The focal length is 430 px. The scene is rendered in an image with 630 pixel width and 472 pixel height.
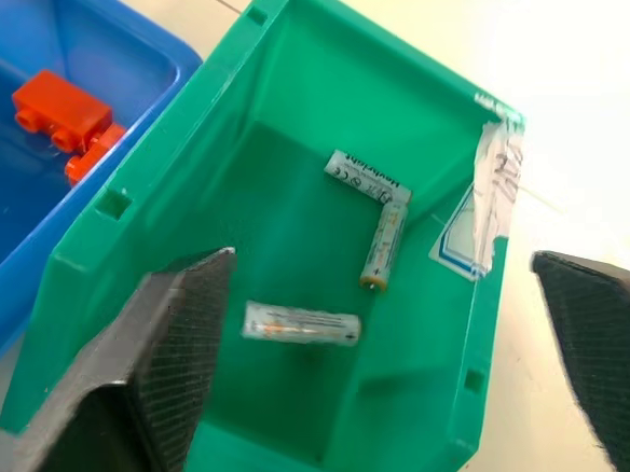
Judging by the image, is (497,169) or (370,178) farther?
(370,178)

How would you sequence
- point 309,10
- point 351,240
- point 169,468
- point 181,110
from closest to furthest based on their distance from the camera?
point 169,468
point 181,110
point 309,10
point 351,240

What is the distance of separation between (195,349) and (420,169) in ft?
0.621

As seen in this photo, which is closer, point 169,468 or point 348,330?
point 169,468

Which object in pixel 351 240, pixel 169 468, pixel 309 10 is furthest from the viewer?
pixel 351 240

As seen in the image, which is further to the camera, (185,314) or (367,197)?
(367,197)

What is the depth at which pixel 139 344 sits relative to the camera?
0.195ft

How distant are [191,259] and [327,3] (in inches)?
5.27

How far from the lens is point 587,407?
0.077m

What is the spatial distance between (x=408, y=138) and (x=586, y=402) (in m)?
0.167

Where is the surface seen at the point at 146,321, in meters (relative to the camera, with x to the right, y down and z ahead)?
(-0.025, 0.013, 0.063)

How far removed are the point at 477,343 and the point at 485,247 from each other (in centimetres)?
3.8

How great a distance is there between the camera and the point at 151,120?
0.490ft

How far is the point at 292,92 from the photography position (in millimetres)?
219

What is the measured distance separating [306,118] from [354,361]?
13.1 cm

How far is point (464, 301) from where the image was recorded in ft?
0.485

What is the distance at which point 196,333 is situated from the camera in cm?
7.5

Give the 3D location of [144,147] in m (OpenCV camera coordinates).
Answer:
(-0.048, -0.025, 0.119)

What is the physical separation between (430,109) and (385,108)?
0.88 inches

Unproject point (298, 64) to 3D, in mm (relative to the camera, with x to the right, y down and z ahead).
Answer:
(-8, -81, 201)

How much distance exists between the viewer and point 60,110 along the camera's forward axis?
180mm

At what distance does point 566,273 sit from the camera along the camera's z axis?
8.4 centimetres

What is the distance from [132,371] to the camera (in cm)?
5.6
